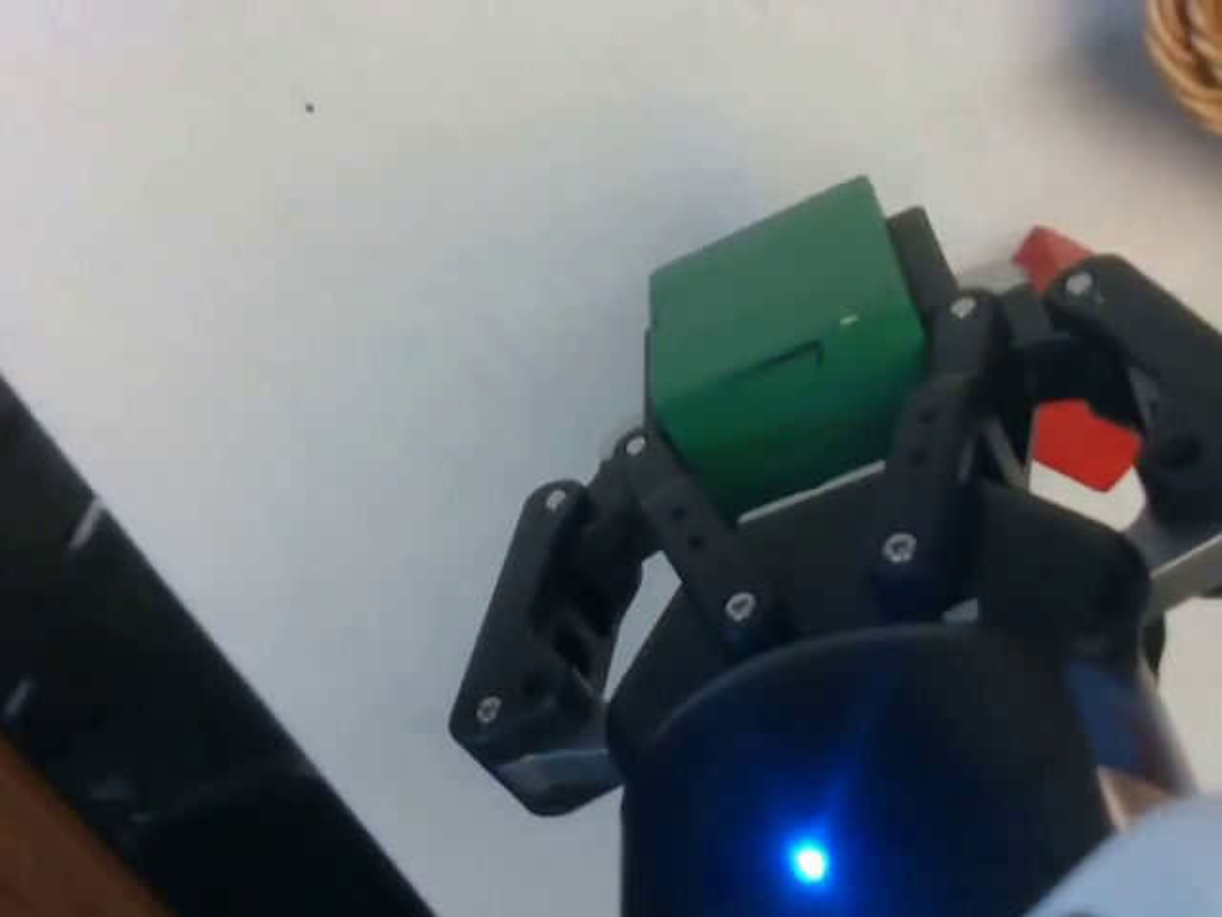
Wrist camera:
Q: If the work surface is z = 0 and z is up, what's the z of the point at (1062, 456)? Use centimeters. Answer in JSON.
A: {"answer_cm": 4.9}
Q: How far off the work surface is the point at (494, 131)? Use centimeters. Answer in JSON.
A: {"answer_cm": 0.0}
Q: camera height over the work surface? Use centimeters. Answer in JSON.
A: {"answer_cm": 34.6}
